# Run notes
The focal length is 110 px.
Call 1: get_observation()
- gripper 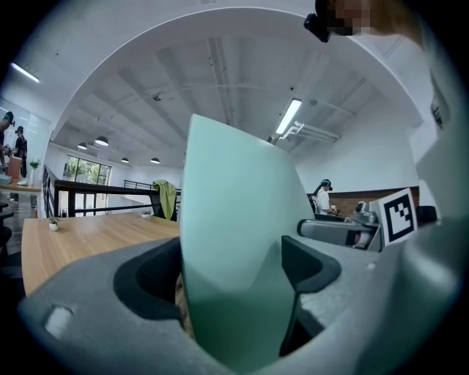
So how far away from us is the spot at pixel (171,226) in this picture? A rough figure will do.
Around 0.9 meters.
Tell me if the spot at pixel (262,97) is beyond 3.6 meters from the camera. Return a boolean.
False
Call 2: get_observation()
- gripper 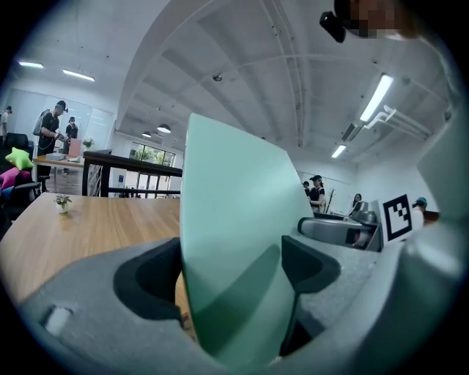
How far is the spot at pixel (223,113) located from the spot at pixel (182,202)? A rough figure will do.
Around 5.1 meters.
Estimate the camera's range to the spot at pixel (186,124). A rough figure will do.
Around 5.2 meters.
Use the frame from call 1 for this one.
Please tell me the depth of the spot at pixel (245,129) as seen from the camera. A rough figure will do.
Around 3.7 meters.
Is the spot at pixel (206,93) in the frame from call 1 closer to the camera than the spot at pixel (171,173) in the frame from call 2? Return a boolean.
False
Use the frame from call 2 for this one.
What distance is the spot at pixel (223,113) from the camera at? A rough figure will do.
Around 4.2 meters.
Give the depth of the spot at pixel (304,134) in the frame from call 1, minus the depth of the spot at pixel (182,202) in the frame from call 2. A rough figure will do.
2.2 meters.
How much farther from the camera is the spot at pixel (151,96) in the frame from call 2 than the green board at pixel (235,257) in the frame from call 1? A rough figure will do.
2.9 meters.
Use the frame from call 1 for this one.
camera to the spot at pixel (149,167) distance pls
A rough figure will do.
Around 6.1 meters.
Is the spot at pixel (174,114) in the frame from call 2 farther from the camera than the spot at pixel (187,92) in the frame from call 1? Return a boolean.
True
